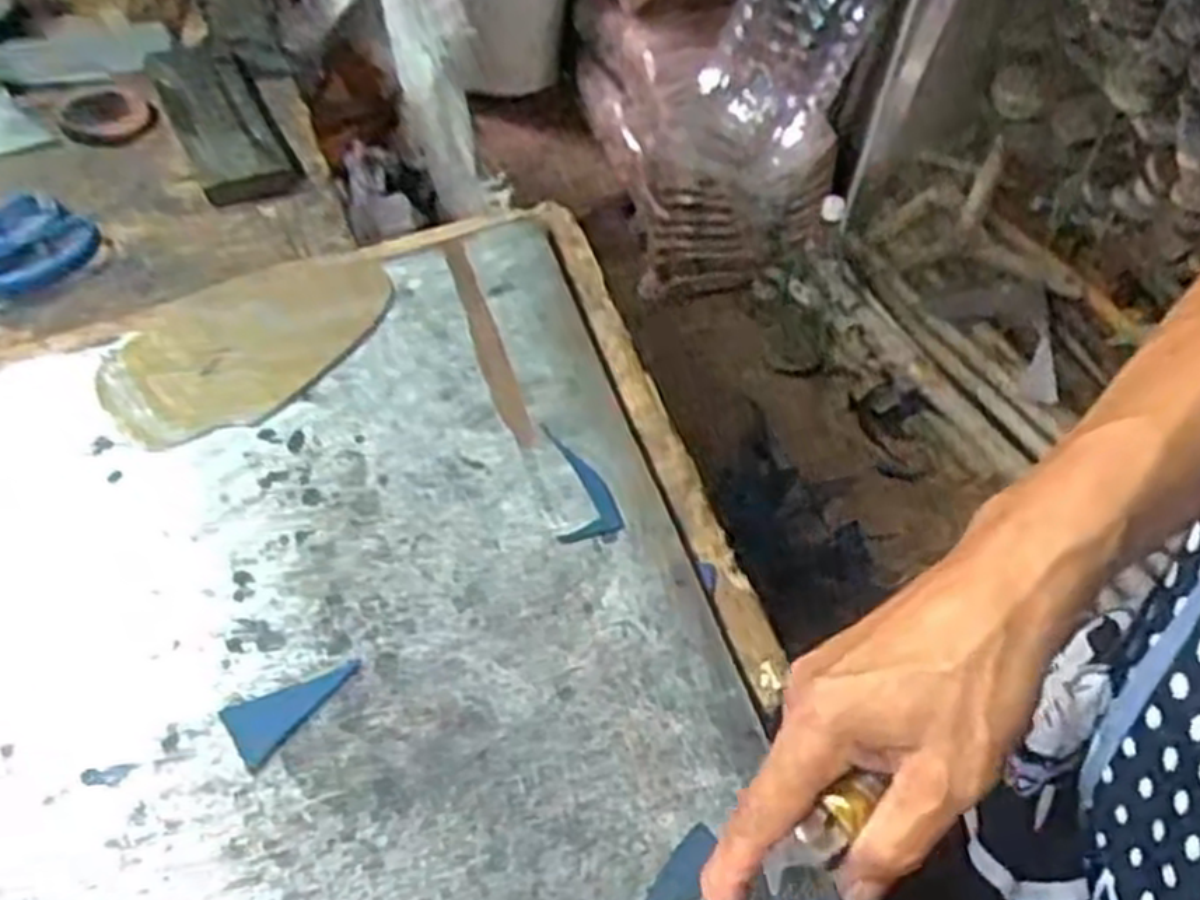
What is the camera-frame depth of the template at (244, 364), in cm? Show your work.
Edge pixels: (99, 401), (394, 292)
Physical span across the line of sight ≈ 15.4 cm
Span in pixels = √((394 - 99)² + (401 - 292)²) = 314 px
Focal length ≈ 1110 px
Depth = focal length × physical span / span in pixels = 1110 × 15.4 / 314 = 54.4 cm
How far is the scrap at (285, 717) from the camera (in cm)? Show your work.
Edge pixels: (247, 769), (358, 659)
Physical span across the line of sight ≈ 6.3 cm
Span in pixels = √((358 - 247)² + (769 - 659)²) = 156 px
Depth = focal length × physical span / span in pixels = 1110 × 6.3 / 156 = 44.8 cm
